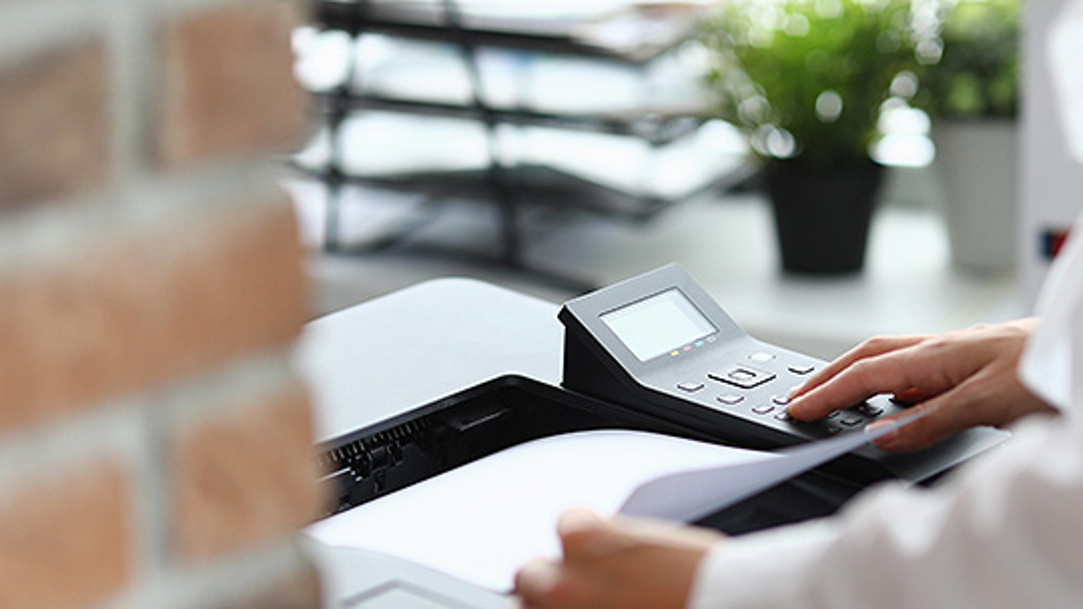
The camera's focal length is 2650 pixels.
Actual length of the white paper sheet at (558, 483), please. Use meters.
Approx. 0.284 meters.
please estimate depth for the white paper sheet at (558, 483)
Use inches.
Approx. 54.0 inches.
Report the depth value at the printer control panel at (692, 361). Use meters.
Approx. 1.486 meters.
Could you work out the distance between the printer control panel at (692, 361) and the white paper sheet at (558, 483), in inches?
Approx. 5.9 inches.
